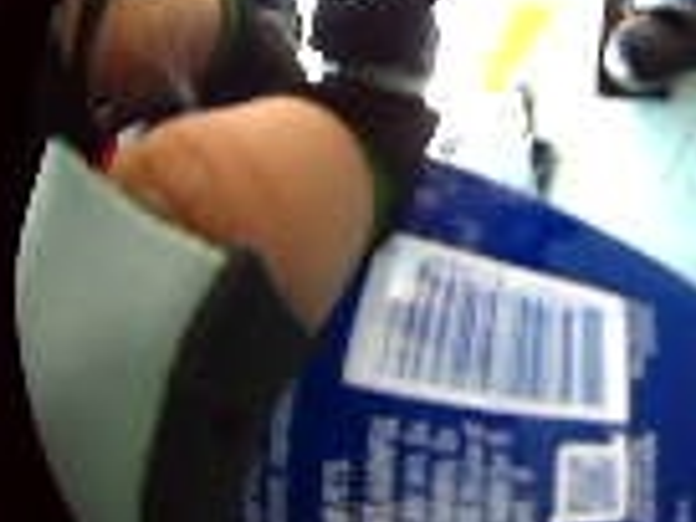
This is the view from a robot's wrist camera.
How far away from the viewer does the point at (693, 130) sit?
Around 9.2 centimeters

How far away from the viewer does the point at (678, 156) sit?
Around 9.7 centimeters

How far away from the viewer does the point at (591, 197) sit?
Around 15.6 centimeters

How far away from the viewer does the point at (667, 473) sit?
Around 5.0 centimeters

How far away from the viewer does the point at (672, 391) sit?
Around 5.7 centimeters

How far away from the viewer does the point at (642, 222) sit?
Around 10.9 centimeters

